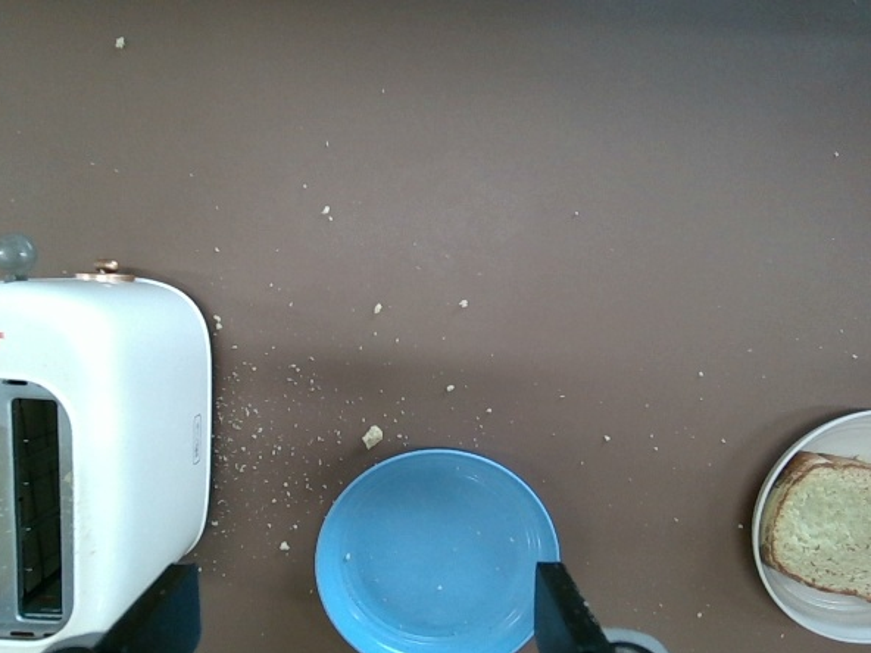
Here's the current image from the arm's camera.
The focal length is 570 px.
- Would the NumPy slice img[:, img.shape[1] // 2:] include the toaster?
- no
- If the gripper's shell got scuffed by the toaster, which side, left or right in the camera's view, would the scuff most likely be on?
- left
